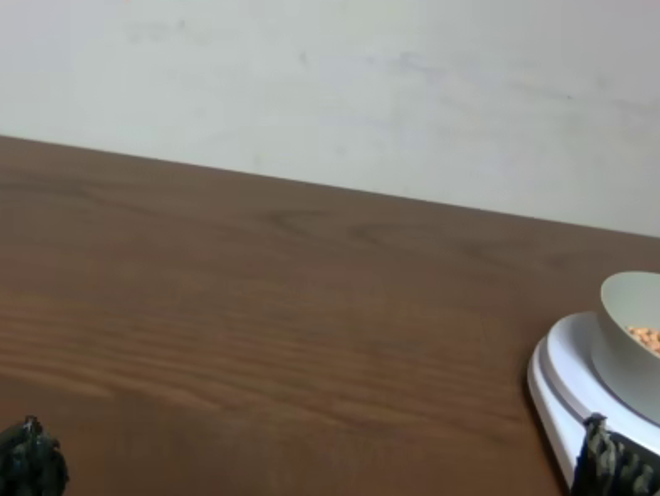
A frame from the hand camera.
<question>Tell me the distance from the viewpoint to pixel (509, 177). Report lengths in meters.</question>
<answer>0.617 m.</answer>
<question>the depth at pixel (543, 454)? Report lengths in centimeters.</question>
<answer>32.1 cm.</answer>
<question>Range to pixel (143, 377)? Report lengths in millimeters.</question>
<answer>315 mm.</answer>
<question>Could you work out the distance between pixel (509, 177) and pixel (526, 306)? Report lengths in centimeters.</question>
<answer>20.3 cm.</answer>
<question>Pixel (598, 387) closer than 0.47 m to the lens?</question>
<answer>Yes.</answer>
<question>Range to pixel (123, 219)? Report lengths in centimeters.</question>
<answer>46.7 cm.</answer>
